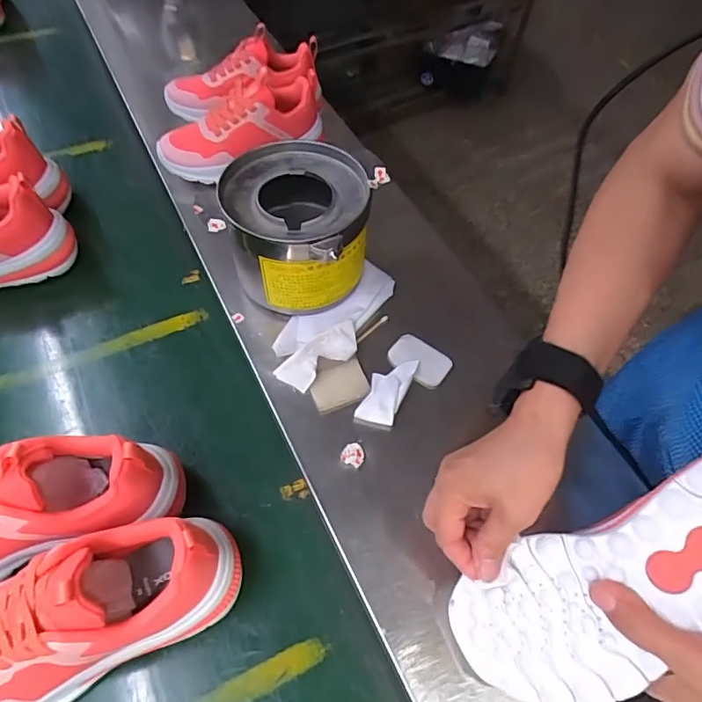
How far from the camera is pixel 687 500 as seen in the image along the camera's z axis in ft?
0.937

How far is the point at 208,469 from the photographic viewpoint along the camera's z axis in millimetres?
461

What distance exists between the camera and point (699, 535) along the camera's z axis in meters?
0.280

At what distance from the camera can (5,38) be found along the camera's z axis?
0.824 metres

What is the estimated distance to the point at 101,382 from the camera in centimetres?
49.8

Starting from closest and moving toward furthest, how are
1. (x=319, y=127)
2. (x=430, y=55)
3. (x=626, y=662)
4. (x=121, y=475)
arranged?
(x=626, y=662) < (x=121, y=475) < (x=319, y=127) < (x=430, y=55)

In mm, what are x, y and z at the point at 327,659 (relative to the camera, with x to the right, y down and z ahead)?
(-18, 239, 386)

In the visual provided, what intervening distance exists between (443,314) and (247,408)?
0.775ft

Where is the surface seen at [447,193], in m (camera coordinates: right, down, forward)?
(0.309, -0.507, 1.602)

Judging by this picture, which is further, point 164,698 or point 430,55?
point 430,55

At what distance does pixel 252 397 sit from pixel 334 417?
91 mm

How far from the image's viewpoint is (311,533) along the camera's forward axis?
439 millimetres

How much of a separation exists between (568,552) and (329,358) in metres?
0.263

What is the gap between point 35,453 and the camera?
0.355 meters

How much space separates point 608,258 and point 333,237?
21.5cm

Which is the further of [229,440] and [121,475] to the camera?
[229,440]

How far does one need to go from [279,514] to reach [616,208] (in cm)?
35.6

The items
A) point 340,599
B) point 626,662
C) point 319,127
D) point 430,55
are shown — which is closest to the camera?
point 626,662

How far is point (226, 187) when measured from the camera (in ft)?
1.563

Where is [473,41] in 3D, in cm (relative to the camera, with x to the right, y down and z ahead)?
(43.3, -109.1, 175.9)

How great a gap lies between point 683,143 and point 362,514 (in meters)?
0.344

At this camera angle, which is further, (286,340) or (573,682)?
(286,340)

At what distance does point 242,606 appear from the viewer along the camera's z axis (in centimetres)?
40.4
